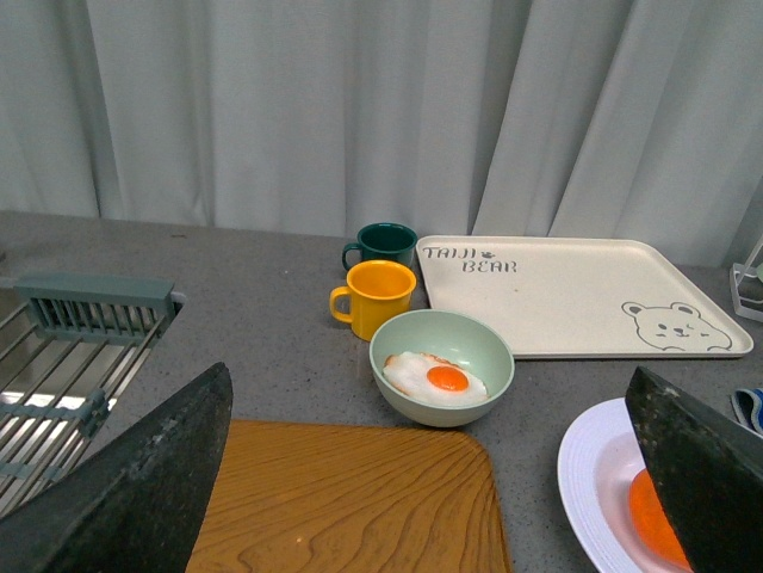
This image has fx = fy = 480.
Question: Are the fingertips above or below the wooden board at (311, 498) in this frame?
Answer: Above

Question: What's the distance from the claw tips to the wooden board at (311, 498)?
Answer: Approx. 30.8 cm

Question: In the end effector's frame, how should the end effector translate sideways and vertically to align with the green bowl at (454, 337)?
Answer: 6.9 cm right, then 22.6 cm down

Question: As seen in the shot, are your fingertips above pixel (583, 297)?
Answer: No

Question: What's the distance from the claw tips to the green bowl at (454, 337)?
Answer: Approx. 41.0 cm

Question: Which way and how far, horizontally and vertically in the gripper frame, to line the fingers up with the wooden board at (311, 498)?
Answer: 6.4 cm left, then 25.5 cm down

